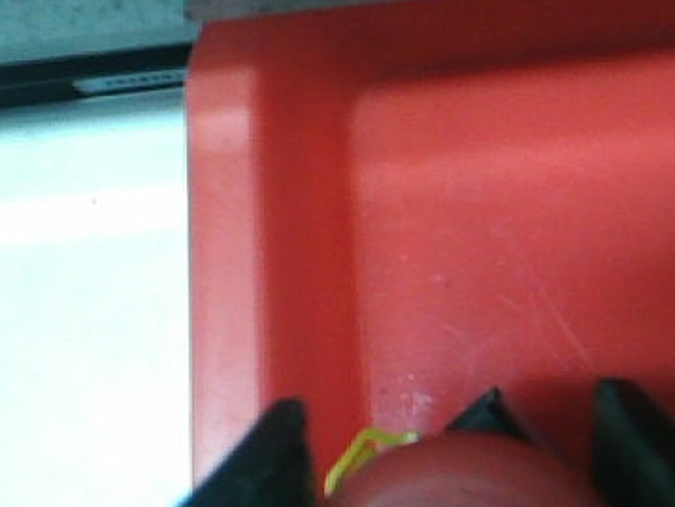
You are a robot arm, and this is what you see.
(1) How far are you from the red tray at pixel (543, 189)? Measure from the fingertips.
Solution: roughly 0.078m
